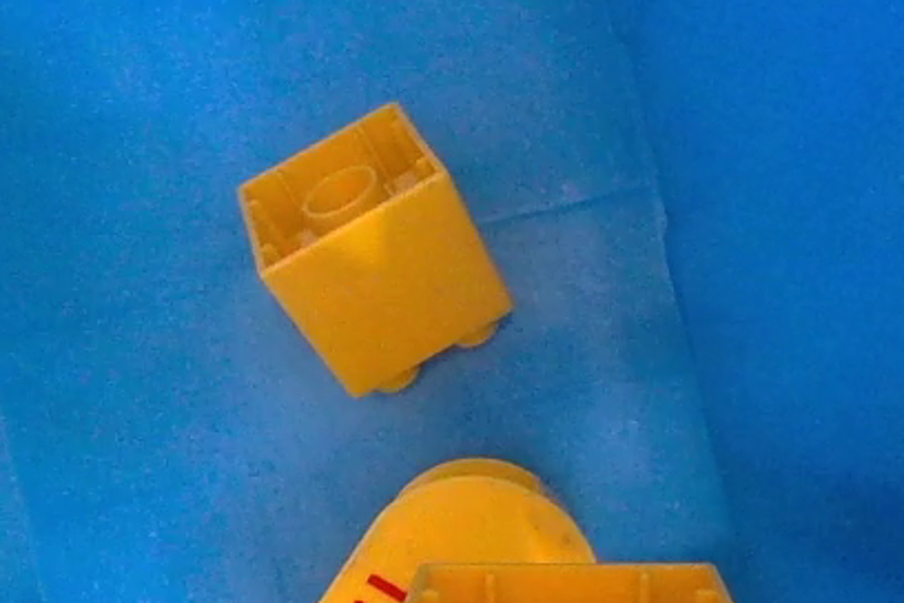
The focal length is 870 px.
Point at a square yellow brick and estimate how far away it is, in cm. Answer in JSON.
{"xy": [366, 242], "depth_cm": 13.0}
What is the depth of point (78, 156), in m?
0.16
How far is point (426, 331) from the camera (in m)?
0.14
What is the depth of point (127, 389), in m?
0.16
